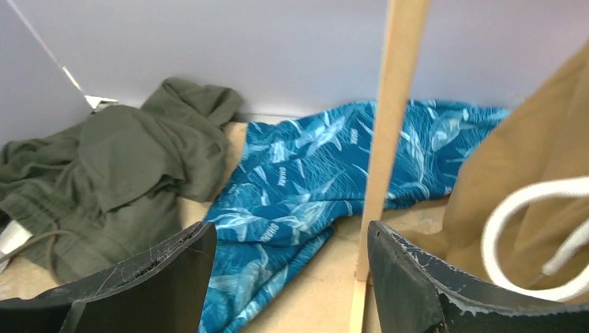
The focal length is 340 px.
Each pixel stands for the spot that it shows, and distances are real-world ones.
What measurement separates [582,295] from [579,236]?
28mm

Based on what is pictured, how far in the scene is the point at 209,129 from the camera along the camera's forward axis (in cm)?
50.5

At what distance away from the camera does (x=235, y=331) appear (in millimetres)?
335

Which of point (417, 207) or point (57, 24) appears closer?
point (417, 207)

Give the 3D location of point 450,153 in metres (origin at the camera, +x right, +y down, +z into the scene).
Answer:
(0.214, -0.018, 0.455)

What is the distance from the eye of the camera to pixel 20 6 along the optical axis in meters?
0.517

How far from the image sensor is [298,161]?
0.420 meters

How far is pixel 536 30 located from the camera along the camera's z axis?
0.374m

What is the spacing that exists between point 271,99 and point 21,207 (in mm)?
370

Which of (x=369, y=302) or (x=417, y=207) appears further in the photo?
(x=417, y=207)

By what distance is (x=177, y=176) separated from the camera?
46.1 centimetres

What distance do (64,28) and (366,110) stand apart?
476 millimetres

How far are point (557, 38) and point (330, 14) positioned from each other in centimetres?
26.4

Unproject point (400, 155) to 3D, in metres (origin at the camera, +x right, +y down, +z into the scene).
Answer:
(0.138, -0.015, 0.436)

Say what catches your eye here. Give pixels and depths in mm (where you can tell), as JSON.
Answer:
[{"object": "wooden post", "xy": [391, 121], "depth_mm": 157}, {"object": "hanging tan-brown shorts", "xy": [553, 145]}]

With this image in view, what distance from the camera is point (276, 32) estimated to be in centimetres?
45.5

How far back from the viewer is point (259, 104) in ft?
1.870

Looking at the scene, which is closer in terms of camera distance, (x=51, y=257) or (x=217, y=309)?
(x=217, y=309)
